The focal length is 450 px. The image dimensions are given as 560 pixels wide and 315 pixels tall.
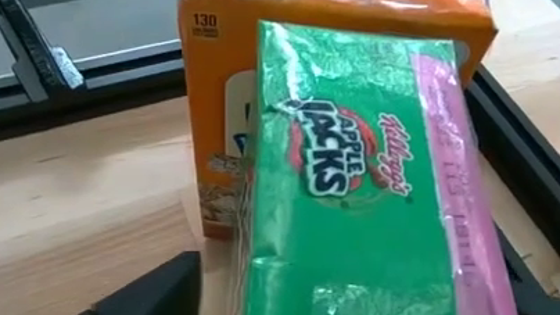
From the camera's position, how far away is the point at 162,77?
22.8 cm

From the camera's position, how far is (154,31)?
1.524 m

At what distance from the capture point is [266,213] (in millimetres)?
68

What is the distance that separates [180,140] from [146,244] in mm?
57

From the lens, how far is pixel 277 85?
83 mm

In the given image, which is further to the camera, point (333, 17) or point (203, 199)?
point (203, 199)

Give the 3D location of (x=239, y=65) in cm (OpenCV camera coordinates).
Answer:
(-1.0, -2.3, 11.3)

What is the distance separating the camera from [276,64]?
8.6 cm

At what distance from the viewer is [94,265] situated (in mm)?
183

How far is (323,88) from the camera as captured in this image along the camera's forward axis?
0.083m

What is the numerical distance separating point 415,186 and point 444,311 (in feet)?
0.066

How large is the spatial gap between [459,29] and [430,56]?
0.018m

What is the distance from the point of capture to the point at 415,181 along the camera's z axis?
7.3cm

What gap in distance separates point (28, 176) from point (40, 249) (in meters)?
0.038

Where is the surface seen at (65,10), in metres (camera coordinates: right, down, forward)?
(-0.717, -0.490, 1.531)

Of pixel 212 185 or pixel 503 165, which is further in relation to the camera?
pixel 503 165

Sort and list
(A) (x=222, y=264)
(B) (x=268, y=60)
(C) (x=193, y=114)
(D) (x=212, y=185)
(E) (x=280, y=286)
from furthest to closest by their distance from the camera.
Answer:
(A) (x=222, y=264)
(D) (x=212, y=185)
(C) (x=193, y=114)
(B) (x=268, y=60)
(E) (x=280, y=286)

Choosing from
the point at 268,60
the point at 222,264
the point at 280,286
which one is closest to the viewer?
the point at 280,286

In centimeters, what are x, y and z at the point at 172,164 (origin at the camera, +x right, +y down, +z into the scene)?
(-5.1, 0.4, 21.5)

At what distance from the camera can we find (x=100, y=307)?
72 millimetres

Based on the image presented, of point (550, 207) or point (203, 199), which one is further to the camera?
point (550, 207)

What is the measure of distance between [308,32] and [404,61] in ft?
0.065

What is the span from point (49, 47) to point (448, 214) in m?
0.201
